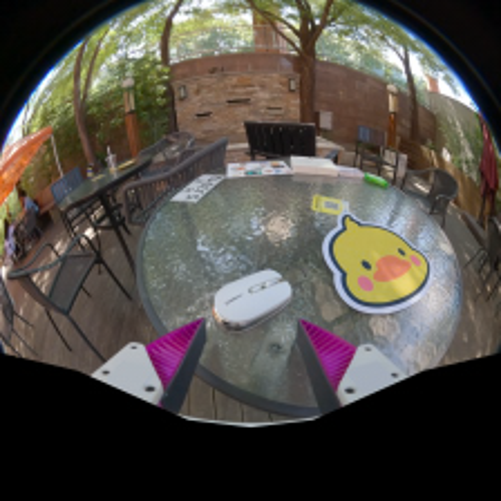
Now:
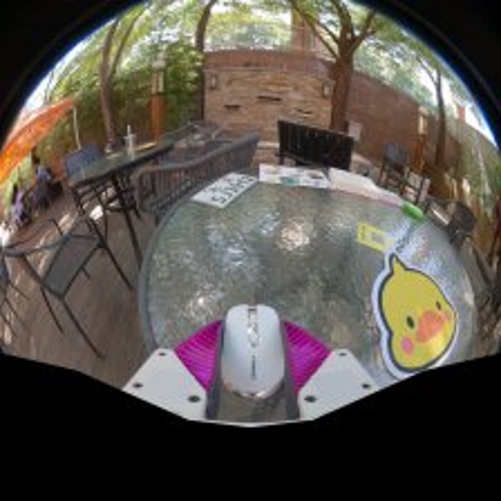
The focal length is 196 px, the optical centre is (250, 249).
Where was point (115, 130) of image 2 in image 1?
[94, 154]
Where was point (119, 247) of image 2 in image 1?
[114, 263]
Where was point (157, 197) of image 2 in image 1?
[143, 210]
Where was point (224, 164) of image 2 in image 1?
[199, 170]
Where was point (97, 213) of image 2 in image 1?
[89, 234]
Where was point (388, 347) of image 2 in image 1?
[342, 285]
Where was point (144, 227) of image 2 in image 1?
[134, 240]
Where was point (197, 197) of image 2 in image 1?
[175, 198]
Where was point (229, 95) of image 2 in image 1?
[199, 103]
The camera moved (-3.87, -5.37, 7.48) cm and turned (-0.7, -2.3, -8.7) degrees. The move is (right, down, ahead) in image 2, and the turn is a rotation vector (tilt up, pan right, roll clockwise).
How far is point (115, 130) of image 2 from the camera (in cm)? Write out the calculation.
Same point in image 1: (94, 154)
Lens distortion: too large to triangulate
Estimated depth ≈ 279.5 cm
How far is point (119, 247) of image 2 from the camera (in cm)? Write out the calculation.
Same point in image 1: (114, 263)
Lens distortion: too large to triangulate
Estimated depth ≈ 138.0 cm
